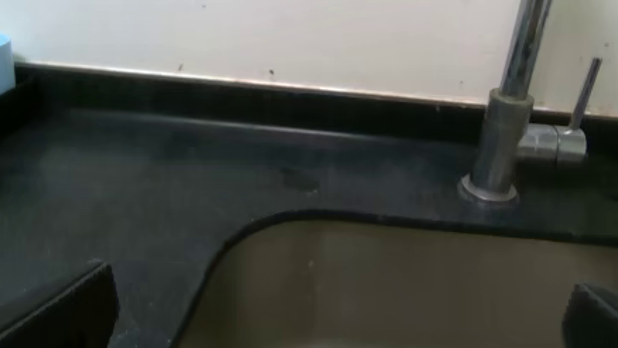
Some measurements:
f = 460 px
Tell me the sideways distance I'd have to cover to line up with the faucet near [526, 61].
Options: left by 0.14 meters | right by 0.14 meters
right by 0.14 meters
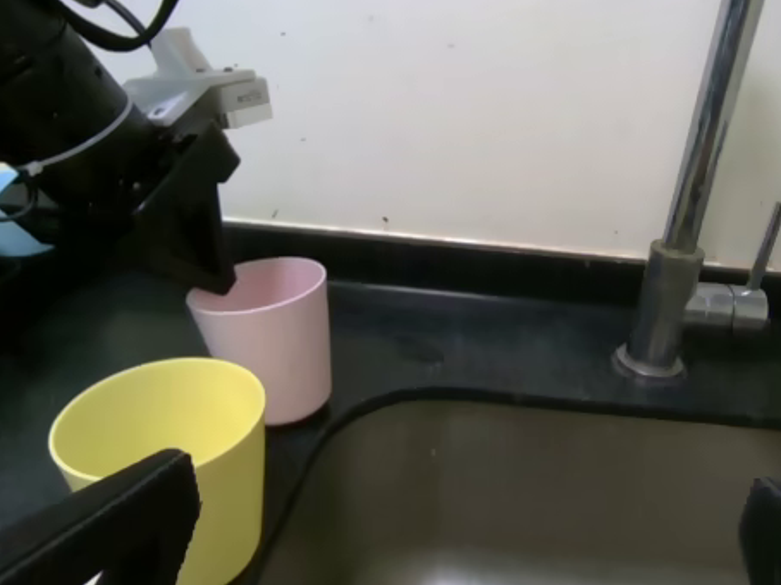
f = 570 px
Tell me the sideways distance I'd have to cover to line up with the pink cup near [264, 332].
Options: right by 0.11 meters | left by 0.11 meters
left by 0.11 meters
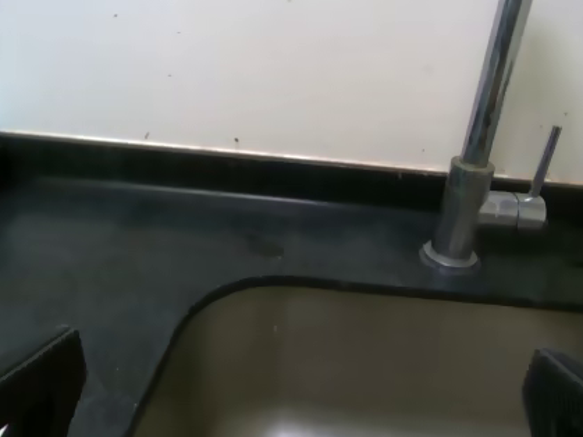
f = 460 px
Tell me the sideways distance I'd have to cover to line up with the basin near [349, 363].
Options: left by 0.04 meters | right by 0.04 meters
right by 0.04 meters
